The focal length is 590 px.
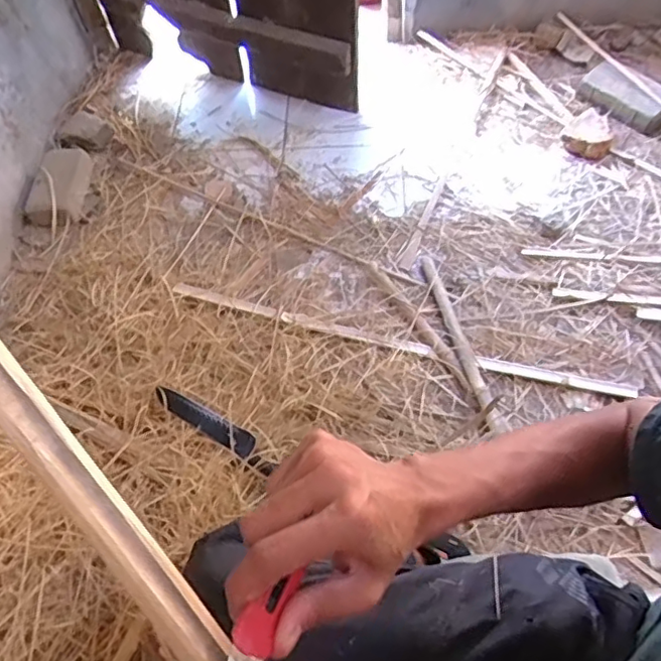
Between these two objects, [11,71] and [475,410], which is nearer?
[475,410]

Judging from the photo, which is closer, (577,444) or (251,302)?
(577,444)

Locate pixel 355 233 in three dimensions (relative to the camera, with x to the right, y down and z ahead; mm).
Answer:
(54, -212, 1303)

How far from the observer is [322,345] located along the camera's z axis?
3.724ft

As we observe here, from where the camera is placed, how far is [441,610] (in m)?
0.525

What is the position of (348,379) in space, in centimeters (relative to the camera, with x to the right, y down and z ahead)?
(3.1, 8.8, 106.5)

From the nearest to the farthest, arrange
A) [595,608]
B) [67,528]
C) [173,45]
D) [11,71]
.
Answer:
[595,608]
[67,528]
[11,71]
[173,45]

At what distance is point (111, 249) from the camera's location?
1298 mm

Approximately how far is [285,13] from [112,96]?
1.807 ft

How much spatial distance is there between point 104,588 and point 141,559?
648 mm

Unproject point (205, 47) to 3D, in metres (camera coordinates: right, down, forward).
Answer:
(-0.329, -0.741, 1.567)

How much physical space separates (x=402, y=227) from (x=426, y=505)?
993 millimetres

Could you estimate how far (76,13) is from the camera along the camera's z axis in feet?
5.246

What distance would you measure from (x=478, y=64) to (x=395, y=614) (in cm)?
143.4

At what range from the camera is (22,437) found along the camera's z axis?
26.2 cm

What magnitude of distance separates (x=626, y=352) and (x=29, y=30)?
1490 mm

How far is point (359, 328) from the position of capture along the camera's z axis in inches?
45.23

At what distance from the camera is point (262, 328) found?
44.49 inches

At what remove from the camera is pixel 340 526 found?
0.307 metres

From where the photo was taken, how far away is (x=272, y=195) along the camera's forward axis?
1.382 metres

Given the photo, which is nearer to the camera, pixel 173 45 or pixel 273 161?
pixel 273 161

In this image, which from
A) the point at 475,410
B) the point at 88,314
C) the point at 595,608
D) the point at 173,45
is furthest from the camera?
the point at 173,45

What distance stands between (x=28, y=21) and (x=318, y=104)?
706 mm
